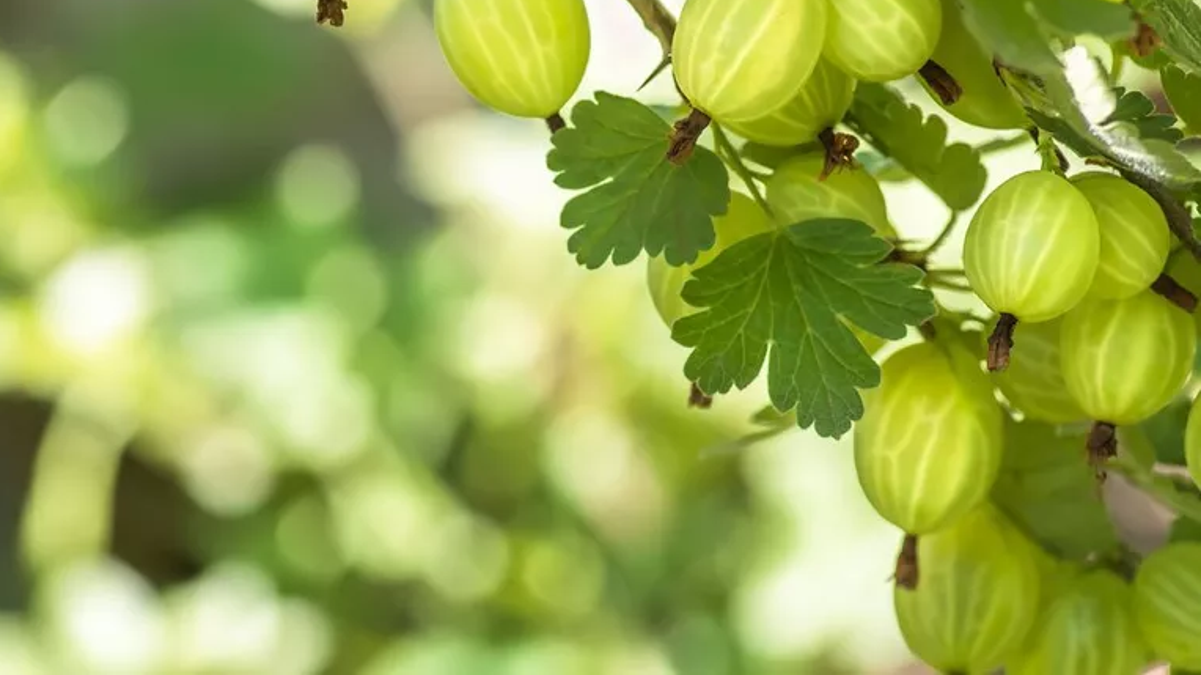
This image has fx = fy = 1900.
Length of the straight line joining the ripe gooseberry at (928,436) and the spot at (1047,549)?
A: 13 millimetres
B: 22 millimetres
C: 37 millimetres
C: 37 millimetres
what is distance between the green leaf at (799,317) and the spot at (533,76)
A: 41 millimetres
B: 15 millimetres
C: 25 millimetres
A: 41 millimetres
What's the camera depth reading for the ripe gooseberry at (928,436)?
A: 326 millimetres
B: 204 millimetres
B: 204 millimetres
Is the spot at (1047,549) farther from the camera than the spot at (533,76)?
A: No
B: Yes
B: Yes
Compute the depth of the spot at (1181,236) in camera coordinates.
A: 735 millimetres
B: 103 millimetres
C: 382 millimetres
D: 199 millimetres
D: 199 millimetres
